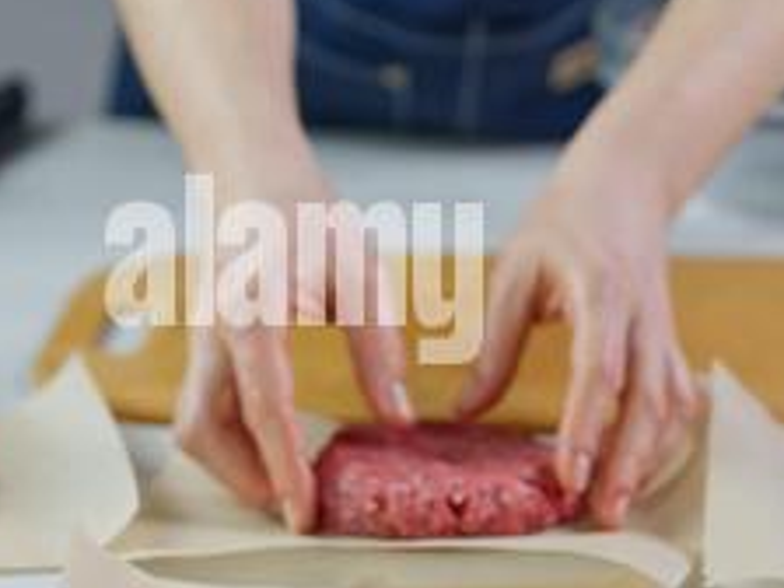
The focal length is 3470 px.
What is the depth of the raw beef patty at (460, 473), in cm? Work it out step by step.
Endpoints: (314, 512), (574, 505)
Real span ≈ 9.7 cm
Span in the image = √((574 - 314)² + (512 - 505)²) = 260 px
Distance = focal length × real span / span in the image = 3470 × 9.7 / 260 = 129.5 cm
